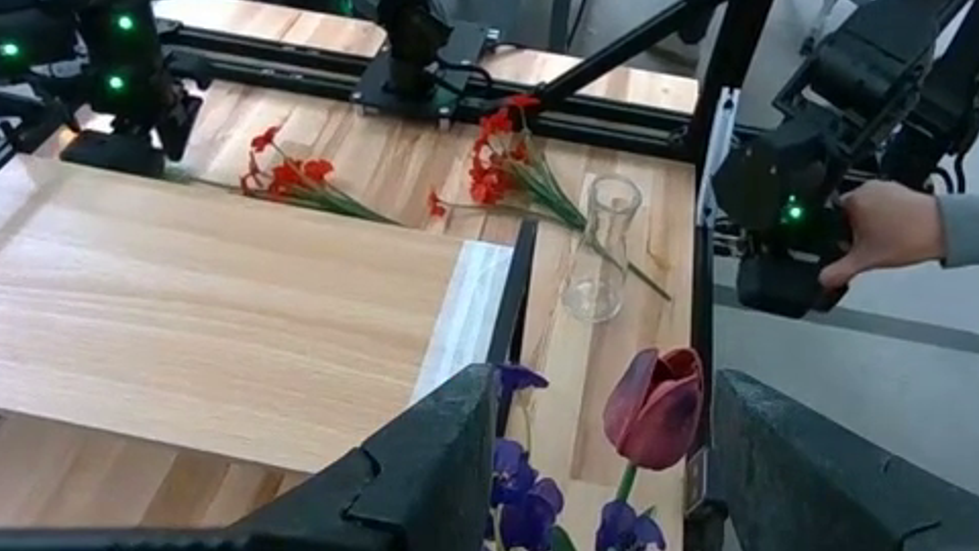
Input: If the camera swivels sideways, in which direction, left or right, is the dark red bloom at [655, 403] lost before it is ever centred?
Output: Left
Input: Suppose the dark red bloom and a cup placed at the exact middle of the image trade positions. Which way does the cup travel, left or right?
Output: Right
